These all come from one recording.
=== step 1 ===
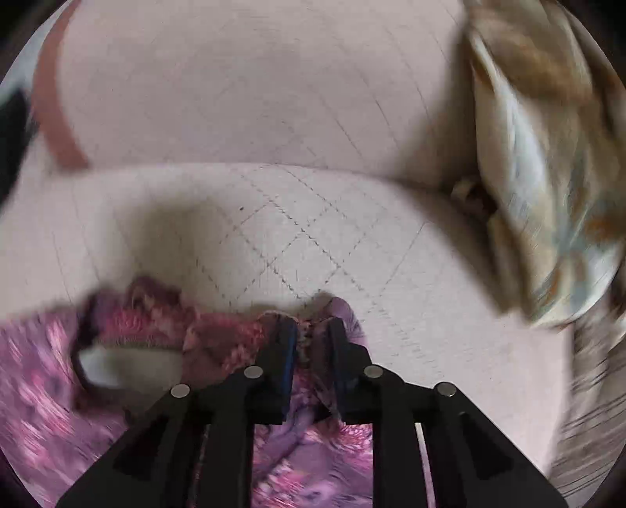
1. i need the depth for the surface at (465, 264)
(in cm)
That's 19.2 cm.
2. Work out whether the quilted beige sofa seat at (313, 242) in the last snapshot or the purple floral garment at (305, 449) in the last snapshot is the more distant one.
The quilted beige sofa seat lies farther out.
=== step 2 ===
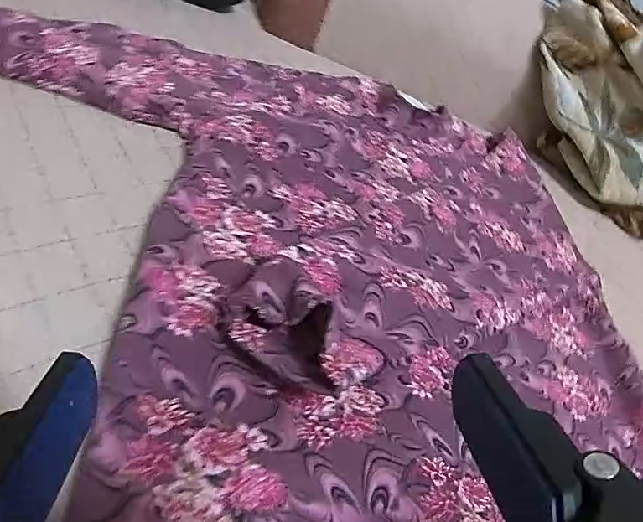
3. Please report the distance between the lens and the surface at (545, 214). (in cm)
Roughly 50.6 cm from the viewpoint.
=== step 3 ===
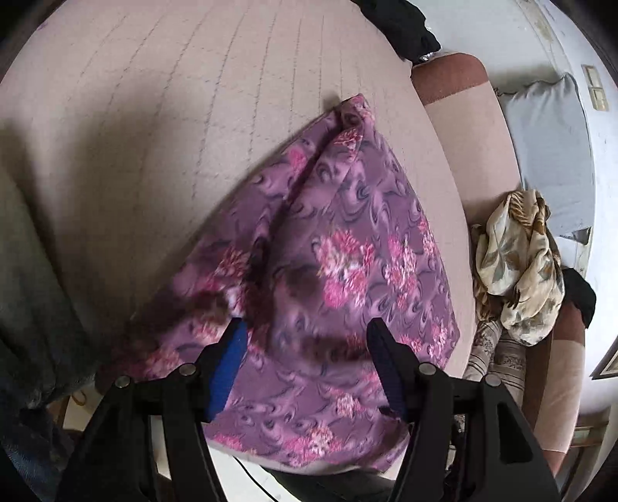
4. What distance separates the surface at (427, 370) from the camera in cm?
The surface at (427, 370) sits about 6.8 cm away.
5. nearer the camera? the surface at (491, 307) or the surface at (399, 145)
The surface at (399, 145) is closest.
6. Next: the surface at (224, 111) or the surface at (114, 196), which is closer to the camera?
The surface at (114, 196), by the look of it.
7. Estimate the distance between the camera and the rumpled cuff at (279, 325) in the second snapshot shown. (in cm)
It's roughly 26.4 cm from the lens.
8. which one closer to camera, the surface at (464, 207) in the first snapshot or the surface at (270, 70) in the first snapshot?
It looks like the surface at (270, 70) in the first snapshot is nearer.
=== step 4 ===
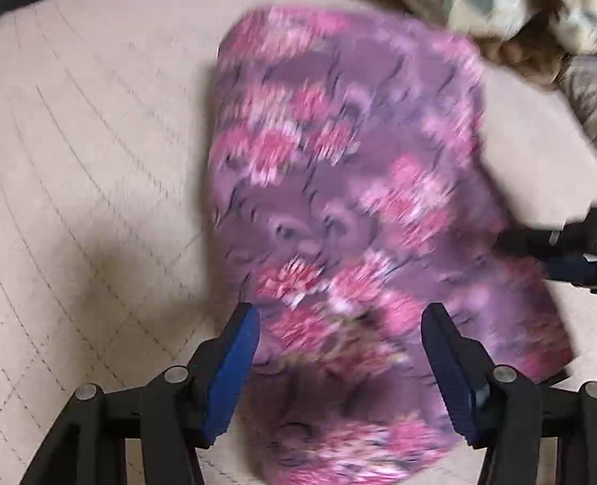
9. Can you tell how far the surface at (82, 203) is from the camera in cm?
Somewhere near 19.2 cm.
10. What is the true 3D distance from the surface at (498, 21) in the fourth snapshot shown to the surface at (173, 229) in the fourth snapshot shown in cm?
Around 40.2 cm, point to point.
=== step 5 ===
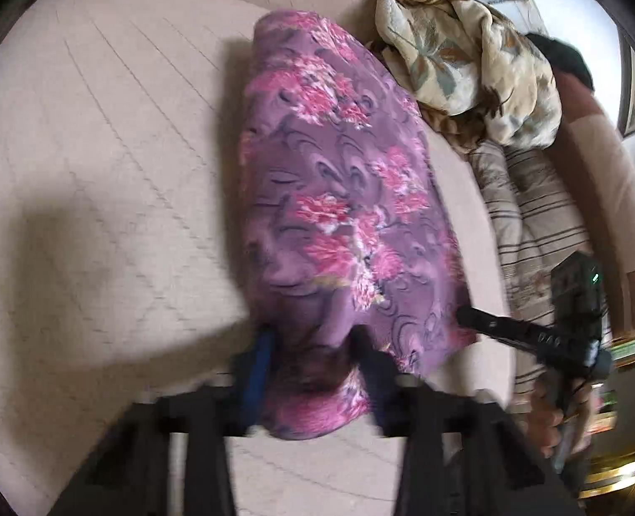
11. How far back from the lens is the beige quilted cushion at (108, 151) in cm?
Depth: 9.9 cm.
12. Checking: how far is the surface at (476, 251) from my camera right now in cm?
About 35.4 cm.
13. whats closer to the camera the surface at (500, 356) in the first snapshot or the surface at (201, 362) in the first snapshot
The surface at (201, 362) in the first snapshot.
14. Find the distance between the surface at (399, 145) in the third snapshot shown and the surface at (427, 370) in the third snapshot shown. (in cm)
About 30.2 cm, straight-line.
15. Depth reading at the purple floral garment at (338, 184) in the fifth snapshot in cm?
I'd estimate 12.4 cm.
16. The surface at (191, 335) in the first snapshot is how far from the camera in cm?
Close to 11.2 cm.
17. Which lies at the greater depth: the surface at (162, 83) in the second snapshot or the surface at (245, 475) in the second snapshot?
Farther: the surface at (162, 83) in the second snapshot
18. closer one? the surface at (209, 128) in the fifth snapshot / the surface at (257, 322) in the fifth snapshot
That's the surface at (257, 322) in the fifth snapshot.
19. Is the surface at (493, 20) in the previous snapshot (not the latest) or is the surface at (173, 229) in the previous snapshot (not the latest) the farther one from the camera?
The surface at (493, 20) in the previous snapshot (not the latest).
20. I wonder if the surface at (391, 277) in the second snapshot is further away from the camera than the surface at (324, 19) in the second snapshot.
nope
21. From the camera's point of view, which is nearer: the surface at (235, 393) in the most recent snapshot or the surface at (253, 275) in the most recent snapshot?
That would be the surface at (235, 393) in the most recent snapshot.
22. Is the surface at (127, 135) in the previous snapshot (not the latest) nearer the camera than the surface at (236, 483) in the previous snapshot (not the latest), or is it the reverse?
The surface at (236, 483) in the previous snapshot (not the latest) is the nearer one.
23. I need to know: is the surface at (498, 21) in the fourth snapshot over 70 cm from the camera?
nope
